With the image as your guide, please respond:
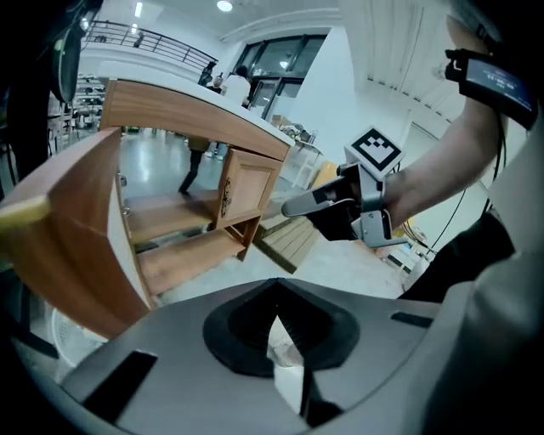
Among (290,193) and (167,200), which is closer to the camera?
(167,200)

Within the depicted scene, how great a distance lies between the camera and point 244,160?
363mm

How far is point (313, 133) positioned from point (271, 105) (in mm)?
2233

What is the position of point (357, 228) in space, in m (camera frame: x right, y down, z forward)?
(0.113, 0.017, 0.155)

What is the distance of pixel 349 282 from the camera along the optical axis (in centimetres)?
105.8

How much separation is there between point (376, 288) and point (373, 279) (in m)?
0.149

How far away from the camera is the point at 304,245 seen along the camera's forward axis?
3.735 feet

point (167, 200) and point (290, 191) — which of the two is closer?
point (167, 200)

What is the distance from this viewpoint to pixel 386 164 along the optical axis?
12.0cm

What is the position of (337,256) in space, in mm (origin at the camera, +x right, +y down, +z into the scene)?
(753, 469, 1378)

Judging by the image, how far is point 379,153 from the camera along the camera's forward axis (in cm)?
12.4

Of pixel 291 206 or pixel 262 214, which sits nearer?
pixel 291 206

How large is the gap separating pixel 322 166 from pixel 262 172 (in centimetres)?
230.6

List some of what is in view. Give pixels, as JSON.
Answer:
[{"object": "open door", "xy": [68, 247]}]

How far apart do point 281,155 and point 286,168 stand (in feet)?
7.302

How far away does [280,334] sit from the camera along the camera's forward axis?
52.3 centimetres

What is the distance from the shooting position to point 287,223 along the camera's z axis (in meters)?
1.311

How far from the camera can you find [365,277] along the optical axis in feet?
3.971
